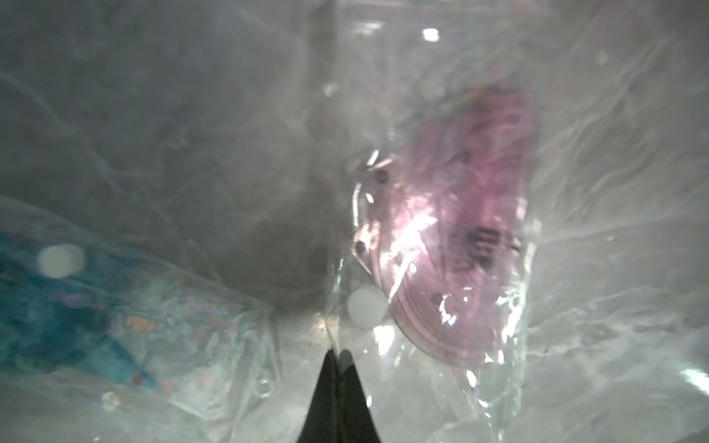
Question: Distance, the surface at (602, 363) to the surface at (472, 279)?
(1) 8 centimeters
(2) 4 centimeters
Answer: 1

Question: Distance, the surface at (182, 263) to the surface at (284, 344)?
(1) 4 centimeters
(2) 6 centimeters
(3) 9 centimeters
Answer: 2

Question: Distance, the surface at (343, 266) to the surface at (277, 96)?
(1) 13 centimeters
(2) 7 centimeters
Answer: 2

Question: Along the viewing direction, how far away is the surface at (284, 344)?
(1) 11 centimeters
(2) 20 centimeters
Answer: 1

